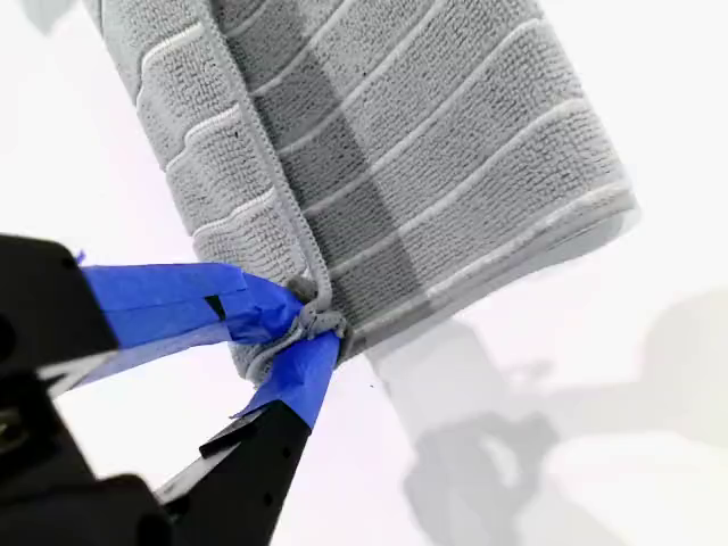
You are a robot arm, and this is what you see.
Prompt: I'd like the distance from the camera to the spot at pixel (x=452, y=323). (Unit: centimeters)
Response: 18.4

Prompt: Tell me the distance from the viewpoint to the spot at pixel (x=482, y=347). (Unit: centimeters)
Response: 18.2

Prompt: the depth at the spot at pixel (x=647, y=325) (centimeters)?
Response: 15.8

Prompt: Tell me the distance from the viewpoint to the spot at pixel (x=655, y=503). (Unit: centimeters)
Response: 16.9

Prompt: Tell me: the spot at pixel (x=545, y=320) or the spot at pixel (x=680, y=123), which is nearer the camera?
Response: spot at pixel (x=680, y=123)

